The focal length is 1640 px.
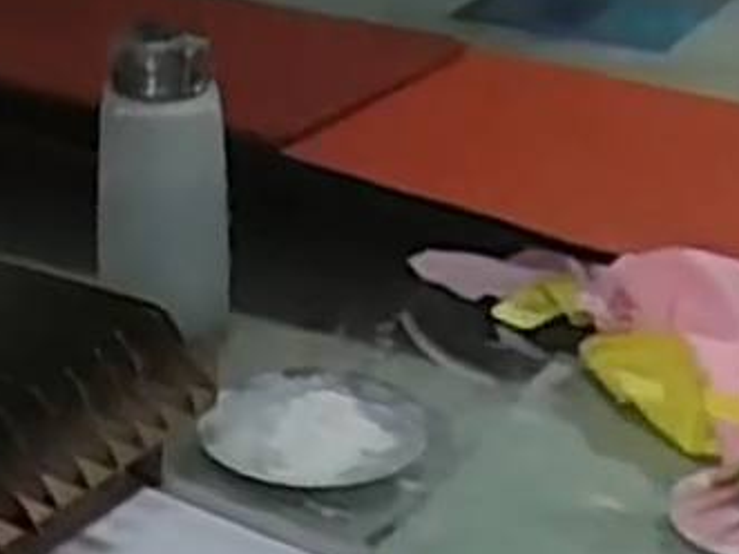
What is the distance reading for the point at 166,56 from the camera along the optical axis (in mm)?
644

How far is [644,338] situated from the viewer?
65.0 cm

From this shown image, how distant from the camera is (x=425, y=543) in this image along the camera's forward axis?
1.816 ft

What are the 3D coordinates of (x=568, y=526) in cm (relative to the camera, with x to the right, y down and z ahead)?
(6.8, 8.6, 57.3)

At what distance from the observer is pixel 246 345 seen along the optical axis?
68.5 centimetres

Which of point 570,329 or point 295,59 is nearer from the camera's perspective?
point 570,329

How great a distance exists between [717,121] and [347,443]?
0.376 m

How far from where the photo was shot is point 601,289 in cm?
69.8

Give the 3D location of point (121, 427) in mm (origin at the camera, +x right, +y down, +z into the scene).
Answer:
(-78, 48, 516)

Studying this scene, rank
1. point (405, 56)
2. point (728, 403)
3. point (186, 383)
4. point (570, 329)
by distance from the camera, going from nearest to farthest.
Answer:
point (186, 383) < point (728, 403) < point (570, 329) < point (405, 56)

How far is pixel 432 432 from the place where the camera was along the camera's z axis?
62.4 centimetres

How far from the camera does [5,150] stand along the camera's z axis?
35.89 inches

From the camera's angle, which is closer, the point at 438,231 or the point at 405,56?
the point at 438,231

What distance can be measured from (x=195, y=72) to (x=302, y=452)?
16.2cm

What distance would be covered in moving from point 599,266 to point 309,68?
0.399 metres

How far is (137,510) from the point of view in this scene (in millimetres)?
564

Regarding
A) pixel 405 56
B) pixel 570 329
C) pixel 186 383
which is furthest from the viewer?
pixel 405 56

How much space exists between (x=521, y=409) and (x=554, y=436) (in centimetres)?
2.4

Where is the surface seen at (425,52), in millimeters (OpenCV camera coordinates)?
(34, -138, 1011)

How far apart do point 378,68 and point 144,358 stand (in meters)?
0.550

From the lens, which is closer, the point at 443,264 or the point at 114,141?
the point at 114,141

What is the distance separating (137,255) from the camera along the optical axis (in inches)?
26.78

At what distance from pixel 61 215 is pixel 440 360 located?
0.266 metres
